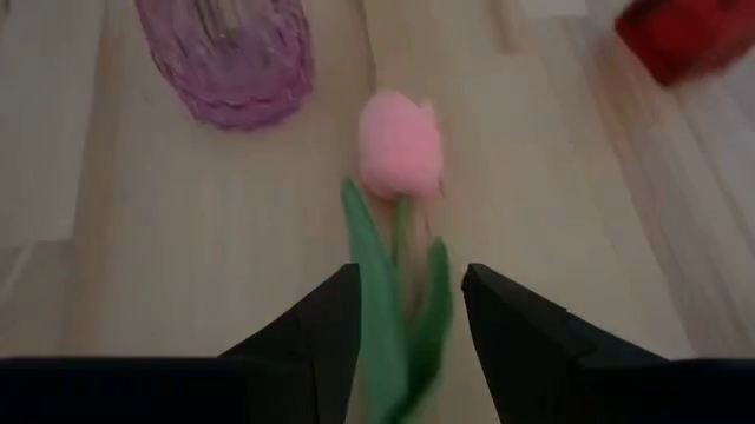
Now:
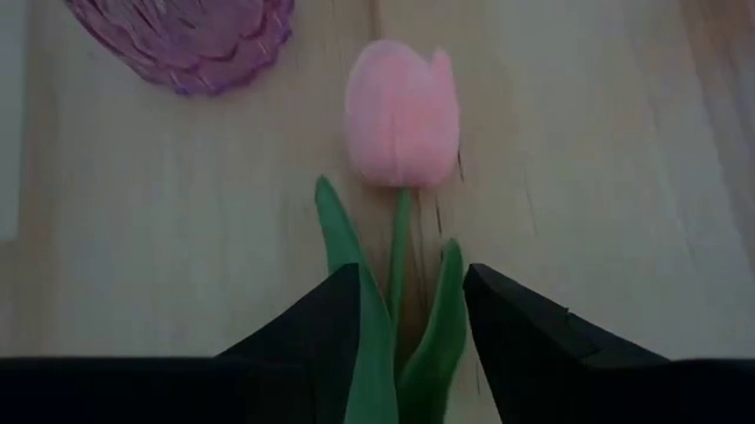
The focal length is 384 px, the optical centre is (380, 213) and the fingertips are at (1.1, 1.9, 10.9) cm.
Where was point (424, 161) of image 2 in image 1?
[419, 175]
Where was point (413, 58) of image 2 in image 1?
[408, 103]
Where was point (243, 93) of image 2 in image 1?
[272, 131]
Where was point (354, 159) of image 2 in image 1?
[365, 174]
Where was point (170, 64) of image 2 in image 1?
[225, 102]
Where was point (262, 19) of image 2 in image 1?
[296, 76]
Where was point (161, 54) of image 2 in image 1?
[220, 94]
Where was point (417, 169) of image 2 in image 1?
[414, 179]
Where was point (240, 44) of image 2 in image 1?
[279, 91]
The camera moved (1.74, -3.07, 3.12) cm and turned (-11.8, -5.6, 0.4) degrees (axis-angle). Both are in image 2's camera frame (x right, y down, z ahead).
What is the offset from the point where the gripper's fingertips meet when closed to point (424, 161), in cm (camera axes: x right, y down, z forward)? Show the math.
In image 1: (419, 175)
Lens distortion: small
Corrected for the turn = (419, 175) rotated by (11.8, 5.6, -0.4) degrees = (460, 91)
Parallax in y = 91 - 161 = -70 px
Pixels from centre = 91 - 213 = -122 px
Depth = (focal length * move down - pixels from centre * move ahead) / parallax = (384 * (-3.07) - (-122) * 3.12) / (-70) = (-1178.88 - (-380.64)) / (-70) = -798.24 / (-70) = 11.4 cm
Right of the camera = (x - centre x) * depth / focal length = (424 - 380) * 11.4 / 384 = 1.3 cm
Down from the camera = (y - centre y) * depth / focal length = (161 - 213) * 11.4 / 384 = -1.5 cm
From the fingertips = (right, down, depth) - fingertips = (1.3, -1.5, 11.4) - (1.1, 1.9, 10.9) = (0.2, -3.4, 0.5) cm
Would the fingertips close on that exact spot? no
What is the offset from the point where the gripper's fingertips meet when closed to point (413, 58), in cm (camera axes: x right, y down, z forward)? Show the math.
In image 1: (408, 103)
Lens distortion: small
Corrected for the turn = (408, 103) rotated by (11.8, 5.6, -0.4) degrees = (449, 8)
Parallax in y = 8 - 58 = -50 px
Pixels from centre = 8 - 213 = -205 px
Depth = (focal length * move down - pixels from centre * move ahead) / parallax = (384 * (-3.07) - (-205) * 3.12) / (-50) = (-1178.88 - (-639.6)) / (-50) = -539.28 / (-50) = 10.8 cm
Right of the camera = (x - centre x) * depth / focal length = (413 - 380) * 10.8 / 384 = 0.9 cm
Down from the camera = (y - centre y) * depth / focal length = (58 - 213) * 10.8 / 384 = -4.4 cm
From the fingertips = (right, down, depth) - fingertips = (0.9, -4.4, 10.8) - (1.1, 1.9, 10.9) = (-0.2, -6.3, -0.1) cm
Would the fingertips close on that exact spot? no
